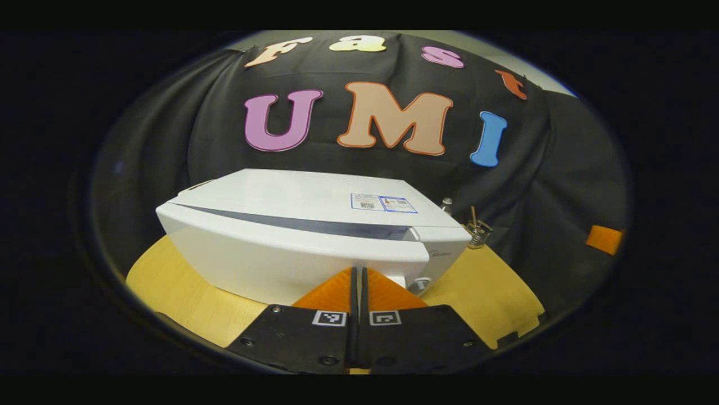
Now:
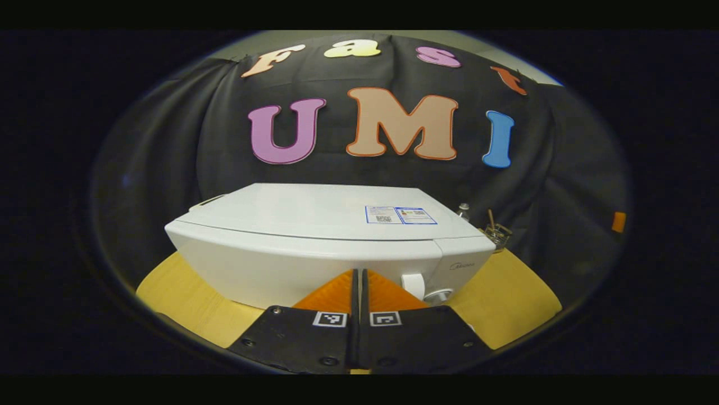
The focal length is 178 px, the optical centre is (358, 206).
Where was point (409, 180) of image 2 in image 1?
[395, 172]
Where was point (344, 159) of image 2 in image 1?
[334, 149]
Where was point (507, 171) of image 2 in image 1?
[493, 170]
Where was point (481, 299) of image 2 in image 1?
[460, 291]
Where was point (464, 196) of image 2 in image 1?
[448, 191]
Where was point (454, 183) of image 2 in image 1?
[439, 178]
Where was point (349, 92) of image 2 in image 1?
[347, 85]
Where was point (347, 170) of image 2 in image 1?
[336, 160]
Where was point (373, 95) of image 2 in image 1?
[370, 90]
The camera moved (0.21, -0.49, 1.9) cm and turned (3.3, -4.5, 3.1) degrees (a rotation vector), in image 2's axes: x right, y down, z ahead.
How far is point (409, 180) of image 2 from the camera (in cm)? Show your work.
Match in image 1: (395, 172)
Lens distortion: small
Without the rotation = (395, 172) rotated by (-3.3, 4.5, -3.1) degrees = (408, 180)
Disparity in x = 408 - 409 = -1 px, too small to triangulate
Estimated depth ≈ 58.1 cm
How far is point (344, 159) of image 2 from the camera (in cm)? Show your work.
Match in image 1: (334, 149)
Lens distortion: too large to triangulate
Estimated depth ≈ 55.7 cm
